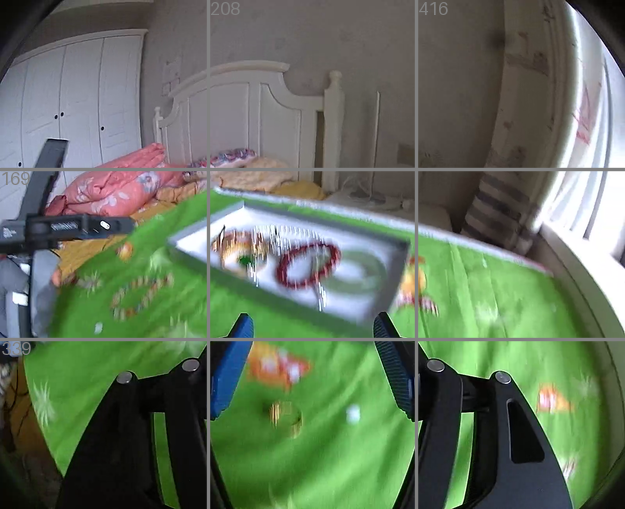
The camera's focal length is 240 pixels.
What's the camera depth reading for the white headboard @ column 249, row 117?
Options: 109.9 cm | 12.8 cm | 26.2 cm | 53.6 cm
109.9 cm
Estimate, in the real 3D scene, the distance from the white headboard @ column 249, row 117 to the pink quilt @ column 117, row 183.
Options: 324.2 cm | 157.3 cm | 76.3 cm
76.3 cm
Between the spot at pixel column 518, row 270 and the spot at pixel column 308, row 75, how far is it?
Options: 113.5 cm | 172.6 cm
113.5 cm
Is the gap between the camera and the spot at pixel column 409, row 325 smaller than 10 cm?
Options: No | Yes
No
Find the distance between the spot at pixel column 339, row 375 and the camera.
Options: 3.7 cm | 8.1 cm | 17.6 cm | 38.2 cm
17.6 cm
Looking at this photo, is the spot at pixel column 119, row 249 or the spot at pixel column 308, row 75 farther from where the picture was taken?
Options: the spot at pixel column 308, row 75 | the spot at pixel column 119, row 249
the spot at pixel column 308, row 75
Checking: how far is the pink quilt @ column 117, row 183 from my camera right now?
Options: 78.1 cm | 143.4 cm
78.1 cm
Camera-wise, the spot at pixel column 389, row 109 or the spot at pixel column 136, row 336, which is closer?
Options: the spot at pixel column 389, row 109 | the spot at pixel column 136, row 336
the spot at pixel column 136, row 336
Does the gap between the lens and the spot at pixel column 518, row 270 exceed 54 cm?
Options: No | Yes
No
